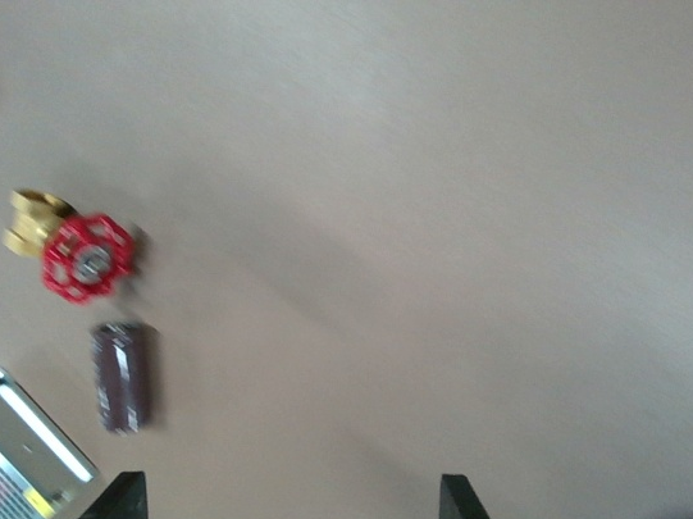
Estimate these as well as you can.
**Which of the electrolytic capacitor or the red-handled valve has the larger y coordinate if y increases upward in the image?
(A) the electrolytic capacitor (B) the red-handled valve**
(B)

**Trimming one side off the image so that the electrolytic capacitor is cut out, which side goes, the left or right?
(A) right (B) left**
(B)

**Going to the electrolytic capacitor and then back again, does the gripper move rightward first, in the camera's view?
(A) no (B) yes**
(A)

